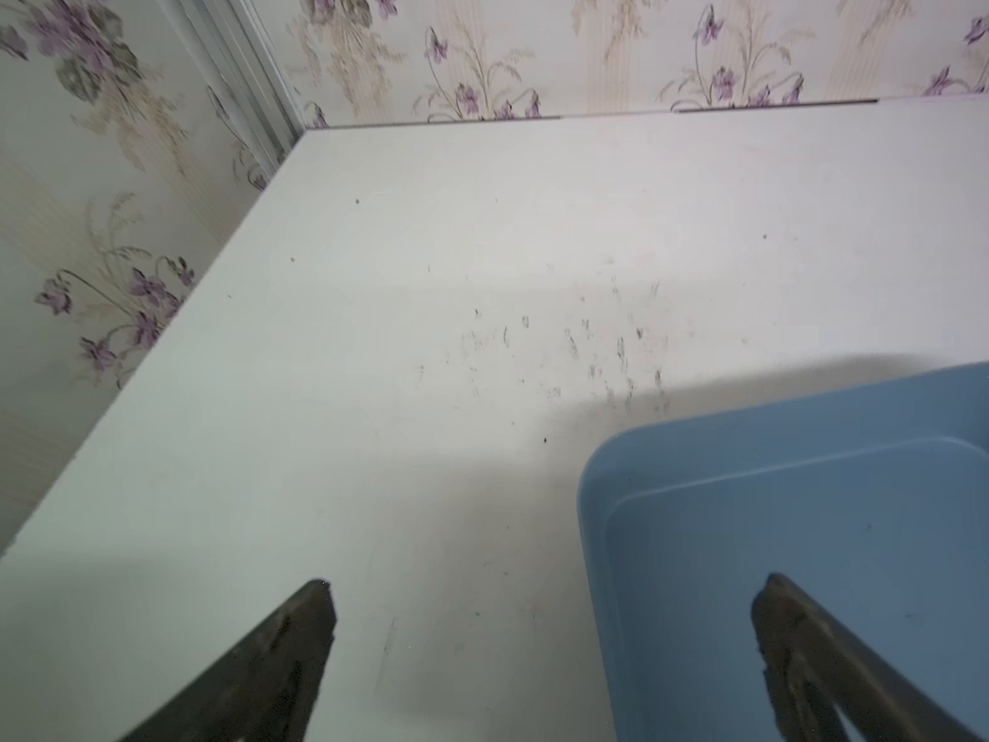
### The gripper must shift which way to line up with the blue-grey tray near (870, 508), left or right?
Right.

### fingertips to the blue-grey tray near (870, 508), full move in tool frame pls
Right by 12.8 cm; down by 3.9 cm; forward by 6.3 cm.

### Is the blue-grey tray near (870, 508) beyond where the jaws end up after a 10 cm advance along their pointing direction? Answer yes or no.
No.

